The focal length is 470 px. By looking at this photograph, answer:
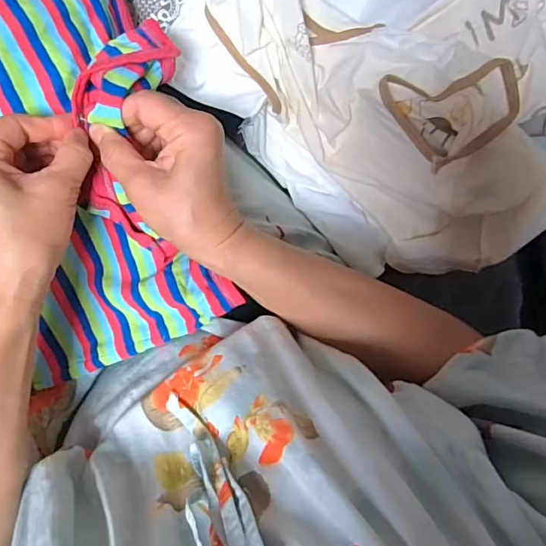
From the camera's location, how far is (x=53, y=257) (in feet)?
0.908

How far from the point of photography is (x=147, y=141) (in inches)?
13.00

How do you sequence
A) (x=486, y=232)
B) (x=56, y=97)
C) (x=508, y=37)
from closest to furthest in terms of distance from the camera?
(x=56, y=97) → (x=508, y=37) → (x=486, y=232)

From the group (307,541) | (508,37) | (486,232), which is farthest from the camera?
(486,232)

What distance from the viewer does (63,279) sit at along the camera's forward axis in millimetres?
368

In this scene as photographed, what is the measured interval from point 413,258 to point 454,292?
4.87 inches

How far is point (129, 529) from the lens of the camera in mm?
256

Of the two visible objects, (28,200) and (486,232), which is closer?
(28,200)

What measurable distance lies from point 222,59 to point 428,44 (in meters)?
0.169

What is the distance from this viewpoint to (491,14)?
35.0cm

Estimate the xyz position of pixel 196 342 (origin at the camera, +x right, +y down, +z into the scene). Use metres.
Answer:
(-0.058, 0.051, 0.359)

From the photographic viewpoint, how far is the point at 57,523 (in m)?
0.255

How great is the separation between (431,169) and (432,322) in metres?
0.120

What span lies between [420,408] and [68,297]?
26.9 cm

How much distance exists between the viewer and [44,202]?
10.54 inches

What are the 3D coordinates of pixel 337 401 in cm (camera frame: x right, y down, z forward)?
(3.4, 6.8, 26.5)

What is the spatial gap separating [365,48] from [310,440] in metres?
0.297

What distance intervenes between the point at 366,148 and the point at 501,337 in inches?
7.07

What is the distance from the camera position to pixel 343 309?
0.328 metres

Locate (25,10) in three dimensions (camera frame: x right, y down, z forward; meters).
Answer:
(-0.176, -0.187, 0.306)

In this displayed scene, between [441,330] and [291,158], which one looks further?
[291,158]

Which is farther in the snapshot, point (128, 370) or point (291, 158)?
point (291, 158)

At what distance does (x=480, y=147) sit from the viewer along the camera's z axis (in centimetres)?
35.8
